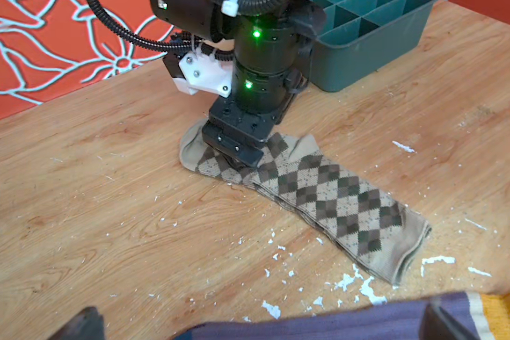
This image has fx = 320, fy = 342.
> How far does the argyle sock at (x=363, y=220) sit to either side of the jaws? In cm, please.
Right 11.9 cm
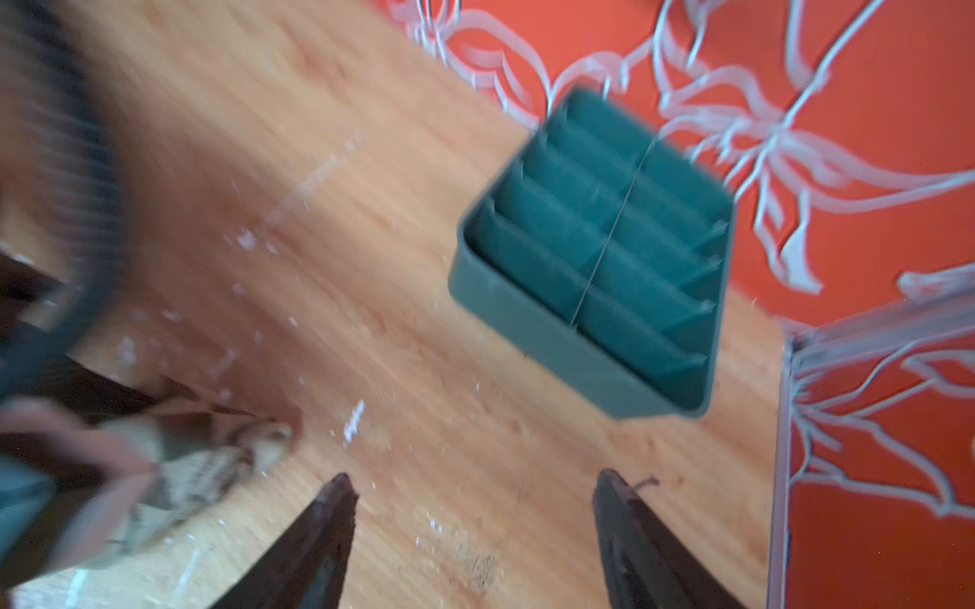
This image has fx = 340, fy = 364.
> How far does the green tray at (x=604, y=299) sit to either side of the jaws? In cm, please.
Right 11.4 cm
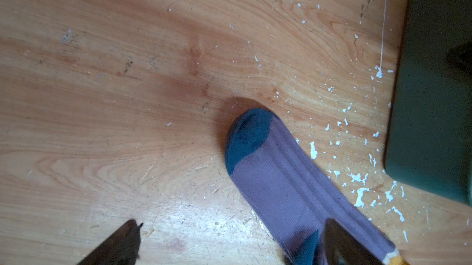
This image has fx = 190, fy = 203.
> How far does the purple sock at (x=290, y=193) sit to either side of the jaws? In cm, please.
Right 7.0 cm
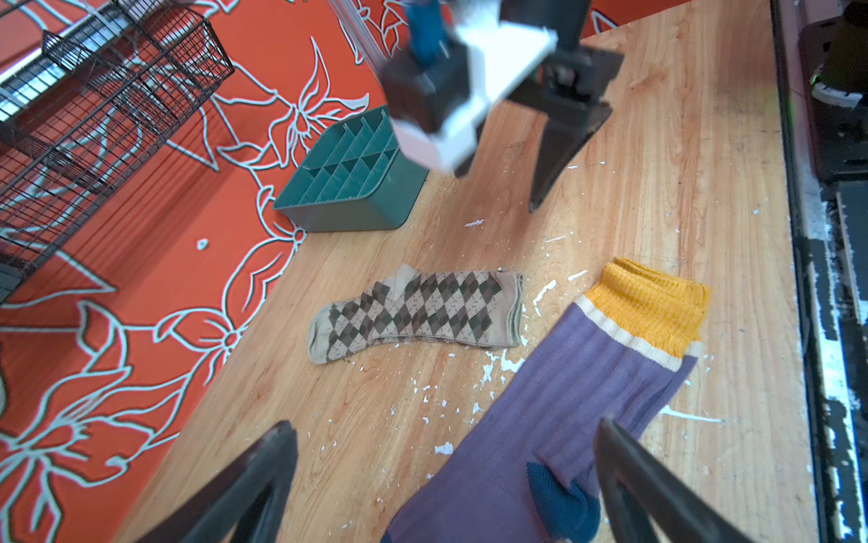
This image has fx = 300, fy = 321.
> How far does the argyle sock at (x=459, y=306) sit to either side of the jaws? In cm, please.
Right 2.6 cm
